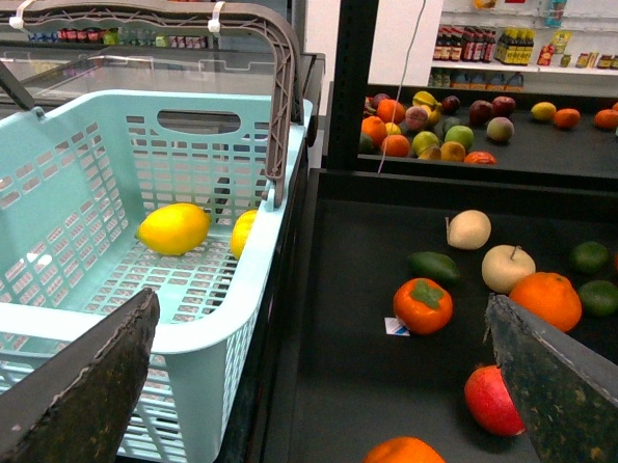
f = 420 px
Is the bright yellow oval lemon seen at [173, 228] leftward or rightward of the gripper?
Left.
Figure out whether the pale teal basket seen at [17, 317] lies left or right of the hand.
Left.
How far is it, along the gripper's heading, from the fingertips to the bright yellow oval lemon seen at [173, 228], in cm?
About 34.6 cm.
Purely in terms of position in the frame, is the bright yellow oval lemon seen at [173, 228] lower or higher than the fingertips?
Higher.
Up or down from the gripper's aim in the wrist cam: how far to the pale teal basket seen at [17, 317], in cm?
6.3 cm down.
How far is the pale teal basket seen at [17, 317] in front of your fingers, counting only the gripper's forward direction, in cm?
About 6.2 cm.
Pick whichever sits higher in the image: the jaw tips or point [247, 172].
Point [247, 172].
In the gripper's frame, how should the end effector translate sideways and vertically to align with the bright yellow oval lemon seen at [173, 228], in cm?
14.1 cm left; 18.9 cm down.
